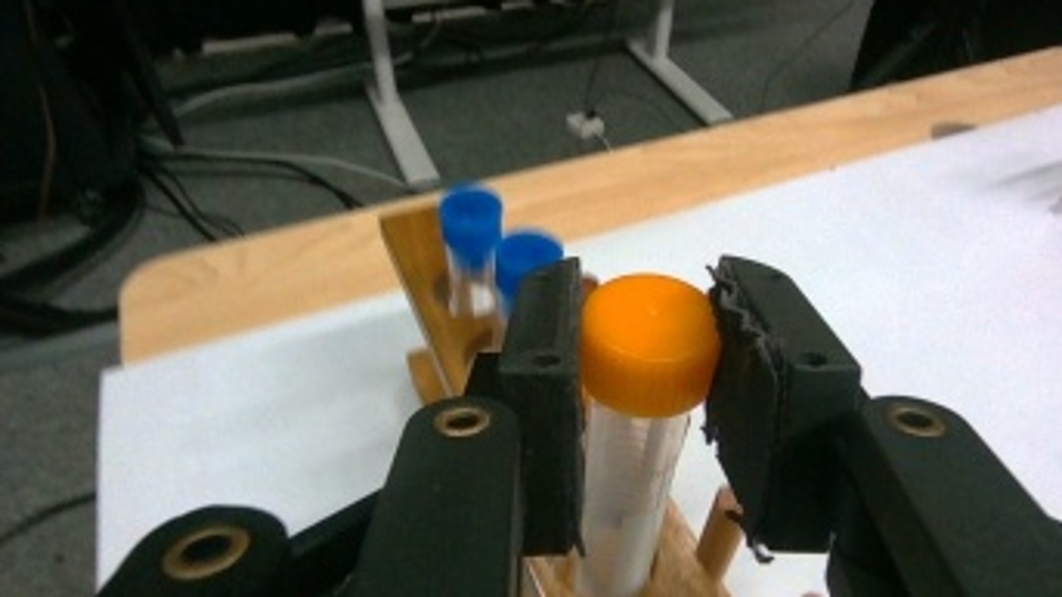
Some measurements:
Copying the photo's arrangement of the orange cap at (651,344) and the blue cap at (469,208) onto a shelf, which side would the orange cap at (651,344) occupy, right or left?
right
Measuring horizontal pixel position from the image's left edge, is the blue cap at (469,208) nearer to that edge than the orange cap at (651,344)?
yes
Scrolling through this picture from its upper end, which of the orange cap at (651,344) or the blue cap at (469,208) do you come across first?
the blue cap
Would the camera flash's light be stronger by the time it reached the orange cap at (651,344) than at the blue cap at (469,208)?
yes
